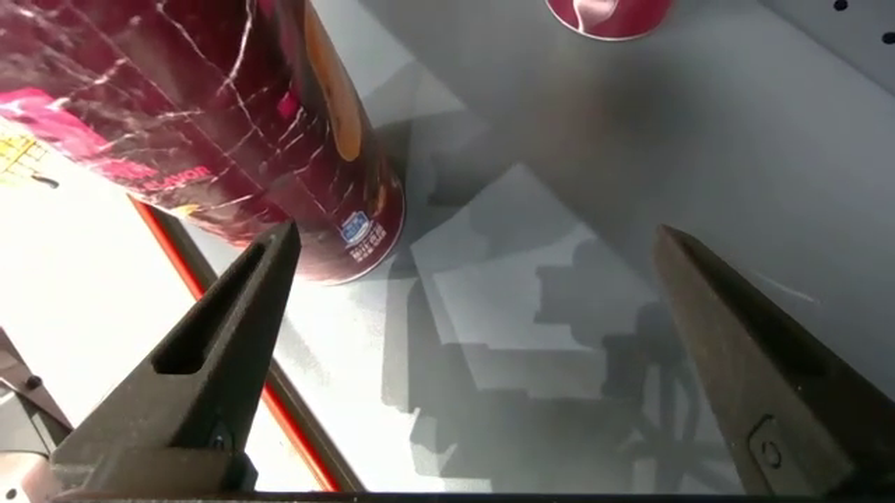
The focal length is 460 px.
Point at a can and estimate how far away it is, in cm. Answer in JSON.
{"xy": [604, 25], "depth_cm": 22.6}
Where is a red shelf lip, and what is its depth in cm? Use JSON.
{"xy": [287, 424], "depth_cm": 18.7}
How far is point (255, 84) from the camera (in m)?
0.089
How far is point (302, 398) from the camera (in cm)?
18.9
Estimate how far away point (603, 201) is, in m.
0.209
